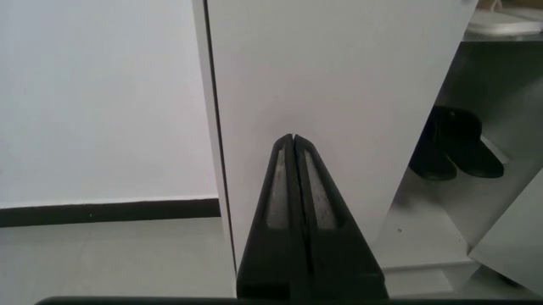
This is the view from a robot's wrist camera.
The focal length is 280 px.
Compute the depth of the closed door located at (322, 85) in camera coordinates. The distance from the camera to the closed door located at (322, 85) is 24.5 centimetres.
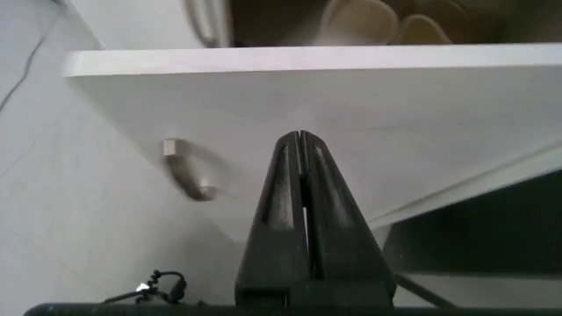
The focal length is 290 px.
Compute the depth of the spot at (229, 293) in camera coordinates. The distance from the camera to the spot at (229, 293) is 87.6 centimetres.
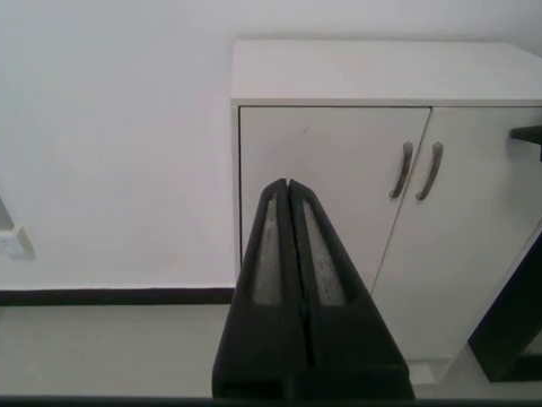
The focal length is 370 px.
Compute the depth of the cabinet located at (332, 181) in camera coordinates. The distance from the camera to the cabinet located at (332, 181) is 47.1 centimetres.
